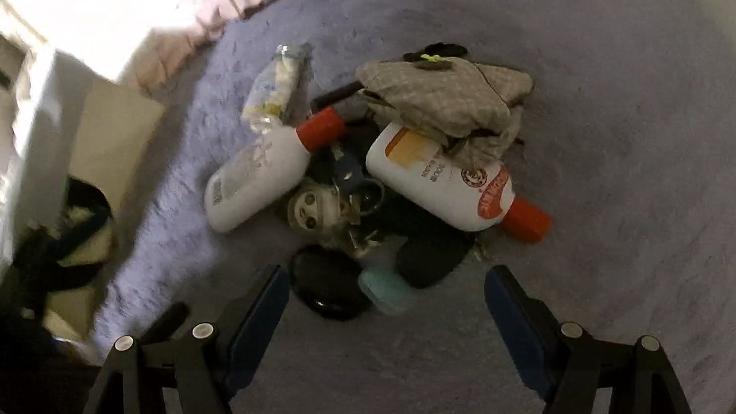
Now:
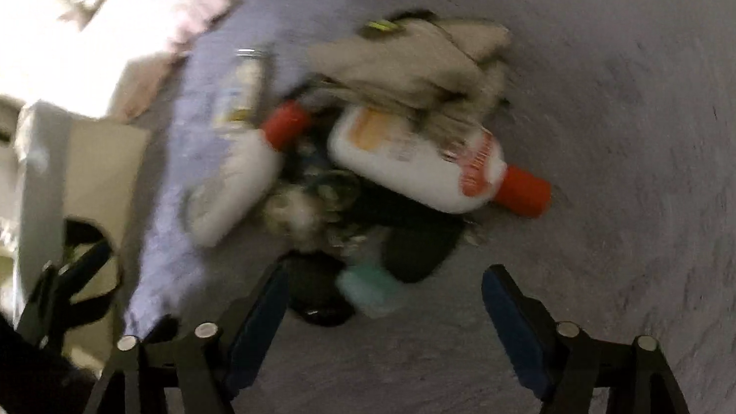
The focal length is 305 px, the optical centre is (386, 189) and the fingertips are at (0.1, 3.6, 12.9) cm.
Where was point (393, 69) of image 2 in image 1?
[439, 99]
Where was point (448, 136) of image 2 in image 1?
[474, 165]
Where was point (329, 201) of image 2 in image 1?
[356, 205]
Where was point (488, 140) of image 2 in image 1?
[503, 172]
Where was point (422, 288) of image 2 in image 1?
[429, 294]
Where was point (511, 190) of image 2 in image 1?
[515, 218]
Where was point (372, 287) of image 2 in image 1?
[386, 288]
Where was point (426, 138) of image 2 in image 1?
[454, 163]
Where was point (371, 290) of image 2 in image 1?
[385, 291]
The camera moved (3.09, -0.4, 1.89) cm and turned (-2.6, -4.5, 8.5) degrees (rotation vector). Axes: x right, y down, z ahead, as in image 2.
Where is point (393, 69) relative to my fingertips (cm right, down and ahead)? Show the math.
Match in image 1: (439, 99)
Lens distortion: small
Corrected for the turn = (439, 99) rotated by (2.6, 4.5, -8.5) degrees = (450, 73)
Disparity in x = 450 - 393 = 57 px
Pixels from centre = 450 - 386 = 64 px
Depth = (focal length × move right - pixels from centre × move ahead) / disparity = (305 × 3.09 - 64 × 1.89) / 57 = (942.45 - 120.96) / 57 = 821.49 / 57 = 14.4 cm
Right of the camera ≈ 0.3 cm
Down from the camera ≈ -6.0 cm
Offset = (right, down, depth) - fingertips = (0.3, -6.0, 14.4) - (0.1, 3.6, 12.9) = (0.2, -9.6, 1.5) cm
If I closed now, would that point be between the fingertips? no
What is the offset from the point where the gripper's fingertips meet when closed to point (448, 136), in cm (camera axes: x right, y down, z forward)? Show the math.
Match in image 1: (474, 165)
Lens distortion: small
Corrected for the turn = (474, 165) rotated by (2.6, 4.5, -8.5) degrees = (495, 135)
Disparity in x = 495 - 448 = 47 px
Pixels from centre = 495 - 386 = 109 px
Depth = (focal length × move right - pixels from centre × move ahead) / disparity = (305 × 3.09 - 109 × 1.89) / 47 = (942.45 - 206.01) / 47 = 736.44 / 47 = 15.7 cm
Right of the camera = (x - centre x) × depth / focal length = (448 - 386) × 15.7 / 305 = 3.2 cm
Down from the camera = (y - centre y) × depth / focal length = (136 - 189) × 15.7 / 305 = -2.7 cm
Offset = (right, down, depth) - fingertips = (3.2, -2.7, 15.7) - (0.1, 3.6, 12.9) = (3.1, -6.3, 2.8) cm
If I closed now, would that point be between the fingertips? no
